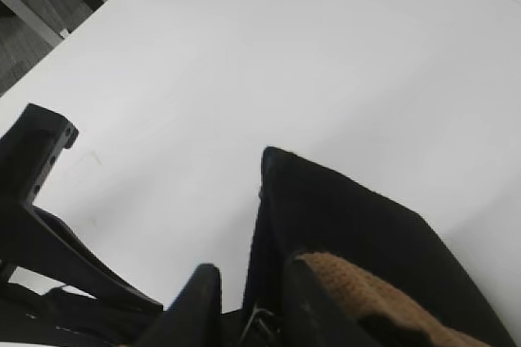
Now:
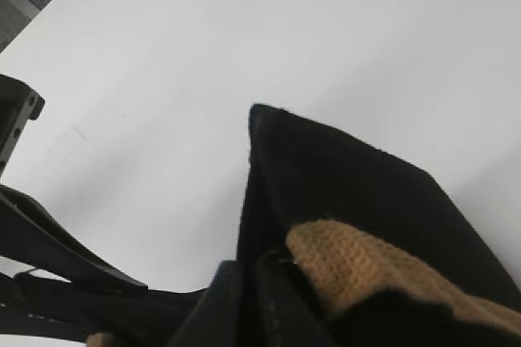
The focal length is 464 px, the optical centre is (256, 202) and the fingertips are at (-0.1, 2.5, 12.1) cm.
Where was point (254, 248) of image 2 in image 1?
[260, 273]
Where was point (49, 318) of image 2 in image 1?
[74, 330]
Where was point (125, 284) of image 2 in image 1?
[145, 303]
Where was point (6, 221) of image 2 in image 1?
[40, 238]
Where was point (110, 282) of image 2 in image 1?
[132, 300]
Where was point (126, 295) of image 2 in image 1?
[145, 312]
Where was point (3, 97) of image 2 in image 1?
[43, 128]
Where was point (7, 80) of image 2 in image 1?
[48, 112]
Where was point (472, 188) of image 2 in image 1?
[463, 229]
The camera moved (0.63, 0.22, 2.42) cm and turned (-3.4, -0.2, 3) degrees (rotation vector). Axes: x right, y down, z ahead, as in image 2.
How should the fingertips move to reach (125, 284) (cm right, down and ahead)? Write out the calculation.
Match in image 1: (145, 303)
Lens distortion: small
Without the rotation = (145, 303) rotated by (3.4, 0.2, -3) degrees = (153, 280)
Disparity in x = 153 - 125 = 28 px
Pixels from centre = 153 - 256 = -103 px
Depth = (focal length * move right - pixels from centre * move ahead) / disparity = (464 * 0.63 - (-103) * 2.42) / 28 = (292.32 - (-249.26)) / 28 = 541.58 / 28 = 19.3 cm
Right of the camera = (x - centre x) * depth / focal length = (125 - 256) * 19.3 / 464 = -5.4 cm
Down from the camera = (y - centre y) * depth / focal length = (284 - 202) * 19.3 / 464 = 3.4 cm
From the fingertips = (right, down, depth) - fingertips = (-5.4, 3.4, 19.3) - (-0.1, 2.5, 12.1) = (-5.3, 0.9, 7.2) cm
Between the fingers? no
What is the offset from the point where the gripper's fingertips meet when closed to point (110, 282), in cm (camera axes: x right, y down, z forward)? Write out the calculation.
Match in image 1: (132, 300)
Lens distortion: small
Without the rotation = (132, 300) rotated by (3.4, 0.2, -3) degrees = (140, 278)
Disparity in x = 140 - 110 = 30 px
Pixels from centre = 140 - 256 = -116 px
Depth = (focal length * move right - pixels from centre * move ahead) / disparity = (464 * 0.63 - (-116) * 2.42) / 30 = (292.32 - (-280.72)) / 30 = 573.04 / 30 = 19.1 cm
Right of the camera = (x - centre x) * depth / focal length = (110 - 256) * 19.1 / 464 = -6.0 cm
Down from the camera = (y - centre y) * depth / focal length = (282 - 202) * 19.1 / 464 = 3.3 cm
From the fingertips = (right, down, depth) - fingertips = (-6.0, 3.3, 19.1) - (-0.1, 2.5, 12.1) = (-5.9, 0.8, 7.0) cm
Between the fingers? no
